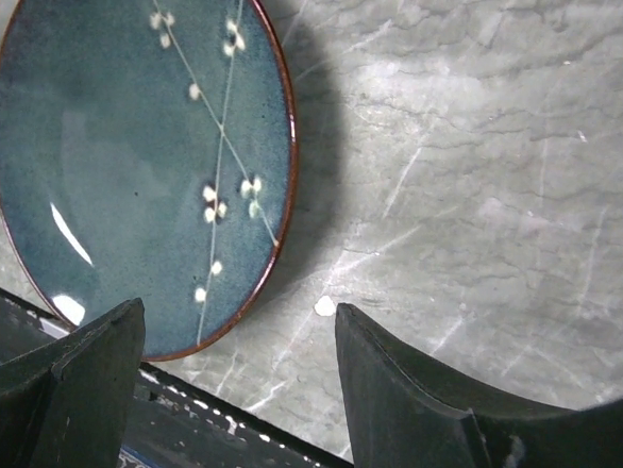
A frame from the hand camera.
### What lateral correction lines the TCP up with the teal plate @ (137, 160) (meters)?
left: 0.059m

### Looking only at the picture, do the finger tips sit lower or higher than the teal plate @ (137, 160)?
lower

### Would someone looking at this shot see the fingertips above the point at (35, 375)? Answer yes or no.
yes

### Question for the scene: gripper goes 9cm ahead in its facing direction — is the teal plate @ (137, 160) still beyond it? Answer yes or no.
yes

